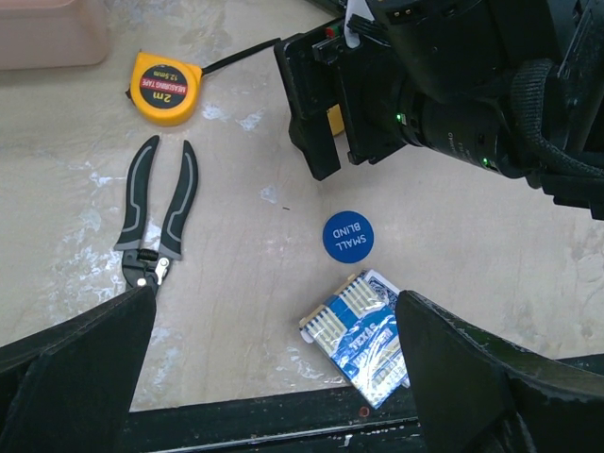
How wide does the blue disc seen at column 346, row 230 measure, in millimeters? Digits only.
49

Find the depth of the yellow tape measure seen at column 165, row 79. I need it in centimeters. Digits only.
35.1

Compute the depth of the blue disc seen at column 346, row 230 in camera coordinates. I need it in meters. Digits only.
0.383

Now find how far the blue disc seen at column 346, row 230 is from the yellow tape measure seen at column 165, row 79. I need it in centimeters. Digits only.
20.9

